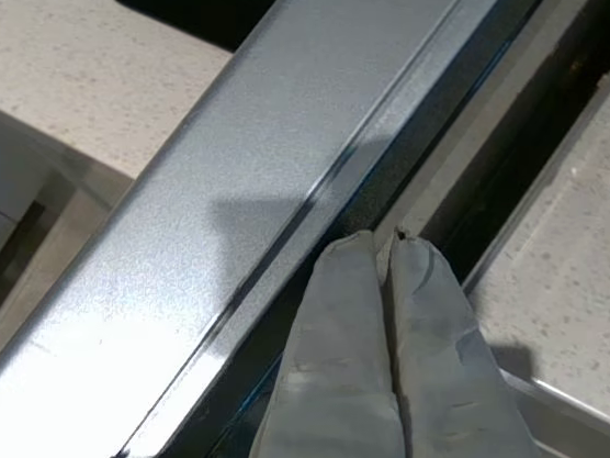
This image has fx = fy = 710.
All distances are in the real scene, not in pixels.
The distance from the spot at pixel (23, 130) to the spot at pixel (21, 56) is 4.7 cm.
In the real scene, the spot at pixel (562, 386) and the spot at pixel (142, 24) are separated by 33.8 cm, point to point.
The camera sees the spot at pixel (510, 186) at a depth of 39.9 cm.
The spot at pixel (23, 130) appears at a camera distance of 48.3 cm.
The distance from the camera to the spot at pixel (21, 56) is 47.9 cm.
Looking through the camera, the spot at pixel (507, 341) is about 37.3 cm away.
